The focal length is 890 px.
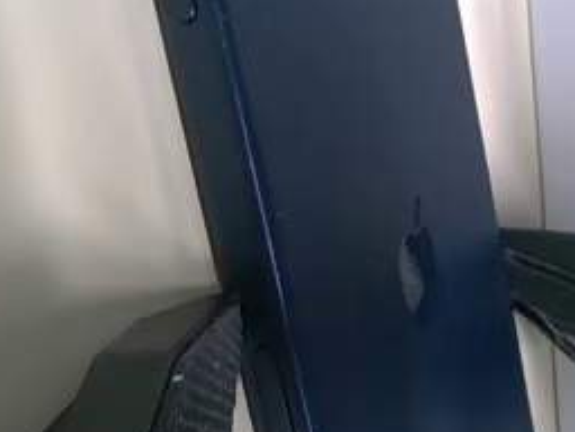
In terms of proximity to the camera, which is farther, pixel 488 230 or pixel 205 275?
pixel 488 230

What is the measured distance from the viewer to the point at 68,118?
0.091 metres

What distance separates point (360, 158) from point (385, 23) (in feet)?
0.075

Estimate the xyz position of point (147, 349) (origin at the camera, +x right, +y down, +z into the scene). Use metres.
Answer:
(-0.013, 0.013, 0.085)

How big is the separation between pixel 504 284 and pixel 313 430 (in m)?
0.070

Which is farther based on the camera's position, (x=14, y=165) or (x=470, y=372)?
(x=470, y=372)

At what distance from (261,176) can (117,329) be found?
2.3 centimetres

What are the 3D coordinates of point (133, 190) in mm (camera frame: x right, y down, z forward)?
(-16, -3, 96)

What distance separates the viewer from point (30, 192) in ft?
0.281

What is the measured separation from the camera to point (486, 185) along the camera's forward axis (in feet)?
0.514

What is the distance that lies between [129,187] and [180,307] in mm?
14

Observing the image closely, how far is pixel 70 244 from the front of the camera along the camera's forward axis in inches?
3.48

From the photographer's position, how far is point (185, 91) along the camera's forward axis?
10.1cm

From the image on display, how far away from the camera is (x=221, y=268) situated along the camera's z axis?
10.4 centimetres

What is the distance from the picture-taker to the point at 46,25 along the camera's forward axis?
9.0 centimetres

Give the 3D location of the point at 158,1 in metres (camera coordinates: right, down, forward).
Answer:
(-0.014, -0.024, 0.101)

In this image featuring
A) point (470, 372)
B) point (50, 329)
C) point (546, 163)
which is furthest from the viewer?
point (546, 163)

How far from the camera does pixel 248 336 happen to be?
103 mm

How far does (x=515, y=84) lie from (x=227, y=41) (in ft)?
0.400

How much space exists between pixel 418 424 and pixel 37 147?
6.7cm

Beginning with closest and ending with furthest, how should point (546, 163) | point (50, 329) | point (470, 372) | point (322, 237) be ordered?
point (50, 329) → point (322, 237) → point (470, 372) → point (546, 163)

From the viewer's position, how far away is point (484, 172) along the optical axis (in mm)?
156

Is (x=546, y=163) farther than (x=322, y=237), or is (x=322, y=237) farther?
(x=546, y=163)
